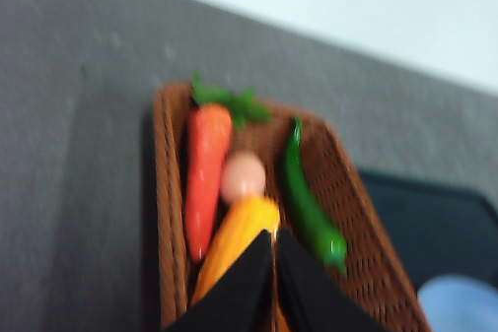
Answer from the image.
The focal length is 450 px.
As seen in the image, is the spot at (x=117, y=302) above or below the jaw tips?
The spot at (x=117, y=302) appears below the jaw tips in the image.
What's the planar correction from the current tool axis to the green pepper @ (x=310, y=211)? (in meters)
The alignment correction needed for the green pepper @ (x=310, y=211) in the gripper's own frame is 0.032 meters to the right and 0.142 meters down.
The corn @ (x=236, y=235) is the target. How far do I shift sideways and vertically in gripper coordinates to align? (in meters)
To line the gripper up with the corn @ (x=236, y=235) in its own frame, it should move 0.030 meters to the left and 0.117 meters down.
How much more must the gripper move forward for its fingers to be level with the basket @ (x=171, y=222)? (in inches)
Looks like 6.4 inches.
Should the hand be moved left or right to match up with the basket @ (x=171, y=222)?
Left, I think.
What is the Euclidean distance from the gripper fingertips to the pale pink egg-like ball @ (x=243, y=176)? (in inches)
Roughly 10.7 inches.
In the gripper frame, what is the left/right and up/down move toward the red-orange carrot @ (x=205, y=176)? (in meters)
The in-plane displacement from the gripper axis to the red-orange carrot @ (x=205, y=176) amounts to 0.059 meters to the left and 0.095 meters down.
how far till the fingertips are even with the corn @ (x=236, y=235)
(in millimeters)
Approx. 180 millimeters.
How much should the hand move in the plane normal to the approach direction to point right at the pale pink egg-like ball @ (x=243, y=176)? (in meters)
The in-plane displacement from the gripper axis to the pale pink egg-like ball @ (x=243, y=176) amounts to 0.029 meters to the left and 0.102 meters down.
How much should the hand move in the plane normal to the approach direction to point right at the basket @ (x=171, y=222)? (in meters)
Aligning the claw with the basket @ (x=171, y=222) in the end effector's frame takes 0.072 meters to the left and 0.094 meters down.
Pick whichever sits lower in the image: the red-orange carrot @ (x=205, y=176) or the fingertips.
The fingertips are lower in the image.
